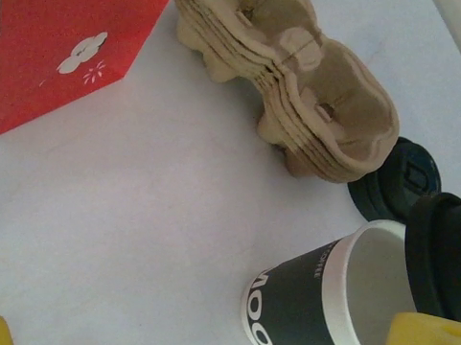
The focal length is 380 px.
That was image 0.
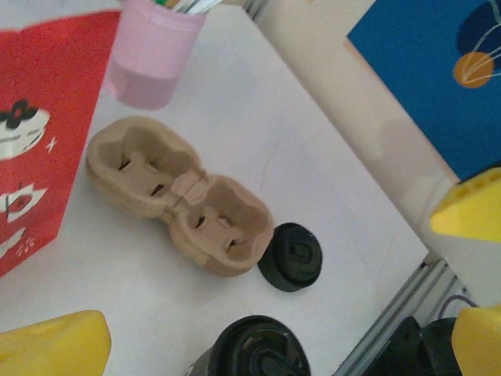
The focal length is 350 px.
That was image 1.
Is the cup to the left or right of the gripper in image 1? left
